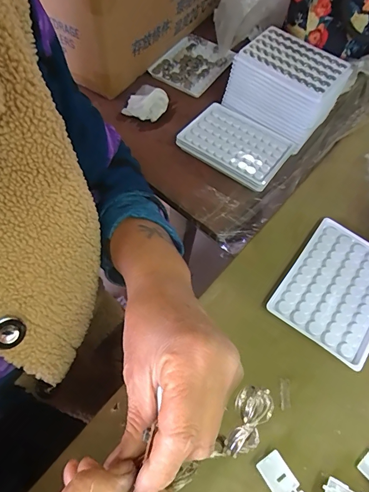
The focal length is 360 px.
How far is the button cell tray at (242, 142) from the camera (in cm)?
47.6
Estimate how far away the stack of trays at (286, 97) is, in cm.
48.0
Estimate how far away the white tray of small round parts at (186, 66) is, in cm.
56.1
